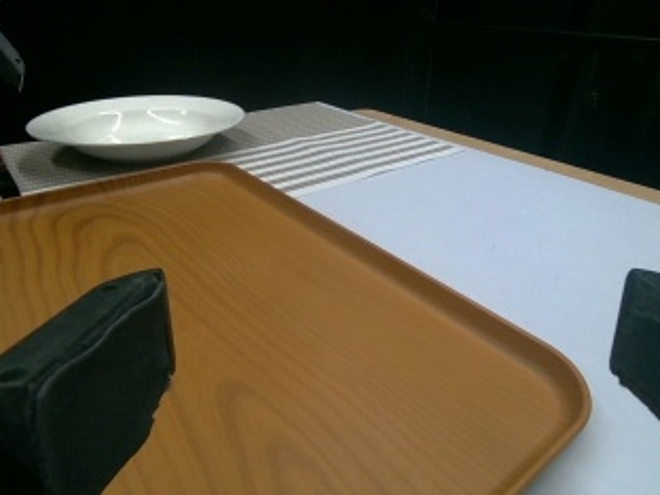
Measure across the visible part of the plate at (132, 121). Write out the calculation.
True size ~ 19.3 cm
Edge pixels: (26, 129), (231, 129)
Apparent size = 231 - 26 = 205 px
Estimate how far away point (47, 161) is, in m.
0.449
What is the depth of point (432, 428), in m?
0.188
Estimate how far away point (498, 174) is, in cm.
46.0
